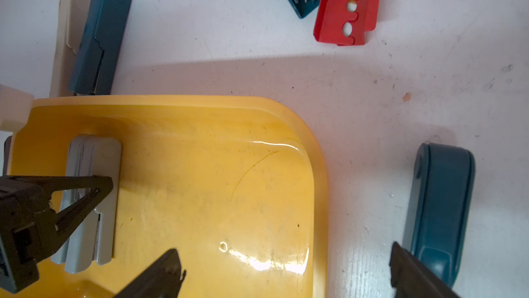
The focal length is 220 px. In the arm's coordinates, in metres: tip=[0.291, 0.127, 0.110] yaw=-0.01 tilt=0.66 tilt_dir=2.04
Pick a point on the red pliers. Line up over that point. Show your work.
Red pliers: at (349, 0)
Going straight down, the gripper lands at: (331, 213)
Error right in the image ≈ 0.019 m
Error up in the image ≈ 0.169 m
Image right, in the arm's axes = (cos(yaw), sin(yaw)) = (cos(-0.01), sin(-0.01)) = (1.000, -0.010)
Image up, in the arm's axes = (-sin(yaw), cos(yaw)) = (0.010, 1.000)
Move = error right · image right + error up · image up = 0.019 · (1.000, -0.010) + 0.169 · (0.010, 1.000) = (0.021, 0.169) m
New position = tip + move = (0.291, 0.127) + (0.021, 0.169) = (0.312, 0.296) m
Distance to move = √(0.021² + 0.169²) = 0.170 m
Already lined up (within 0.02 m)? 0.170 ≥ 0.02, so no
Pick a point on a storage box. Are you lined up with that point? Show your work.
Storage box: at (222, 178)
Going straight down, the gripper lands at: (331, 213)
Error right in the image ≈ -0.111 m
Error up in the image ≈ 0.025 m
Image right, in the arm's axes = (cos(yaw), sin(yaw)) = (cos(-0.01), sin(-0.01)) = (1.000, -0.010)
Image up, in the arm's axes = (-sin(yaw), cos(yaw)) = (0.010, 1.000)
Move = error right · image right + error up · image up = -0.111 · (1.000, -0.010) + 0.025 · (0.010, 1.000) = (-0.111, 0.026) m
New position = tip + move = (0.291, 0.127) + (-0.111, 0.026) = (0.180, 0.153) m
Distance to move = √((-0.111)² + 0.026²) = 0.114 m
Lined up (within 0.02 m)? 0.114 ≥ 0.02, so no
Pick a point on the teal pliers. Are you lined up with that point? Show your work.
Teal pliers: at (441, 195)
Going straight down, the gripper lands at: (331, 213)
Error right in the image ≈ 0.073 m
Error up in the image ≈ 0.022 m
Image right, in the arm's axes = (cos(yaw), sin(yaw)) = (cos(-0.01), sin(-0.01)) = (1.000, -0.010)
Image up, in the arm's axes = (-sin(yaw), cos(yaw)) = (0.010, 1.000)
Move = error right · image right + error up · image up = 0.073 · (1.000, -0.010) + 0.022 · (0.010, 1.000) = (0.073, 0.021) m
New position = tip + move = (0.291, 0.127) + (0.073, 0.021) = (0.364, 0.148) m
Distance to move = √(0.073² + 0.021²) = 0.076 m
Lined up (within 0.02 m)? 0.076 ≥ 0.02, so no
